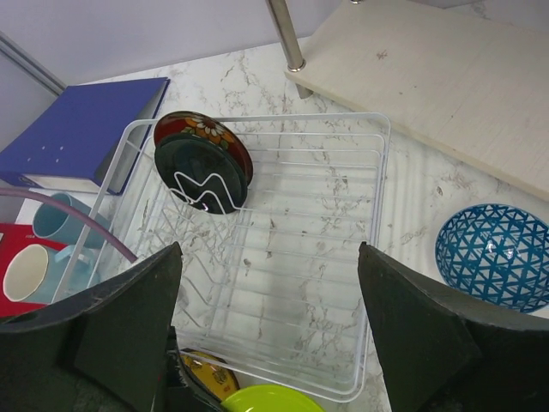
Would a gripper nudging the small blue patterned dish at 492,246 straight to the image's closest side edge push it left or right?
right

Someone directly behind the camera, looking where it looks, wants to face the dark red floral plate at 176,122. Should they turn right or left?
left

